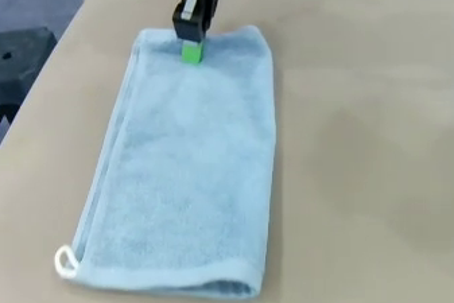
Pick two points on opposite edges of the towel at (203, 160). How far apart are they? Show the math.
Real span ≈ 17.3 cm
Edges: (101, 151), (270, 166)
Apparent span = sqrt((270 - 101)^2 + (166 - 151)^2) = 170 px
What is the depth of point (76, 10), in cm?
210.9
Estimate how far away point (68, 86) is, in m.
0.529
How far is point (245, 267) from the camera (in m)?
0.398
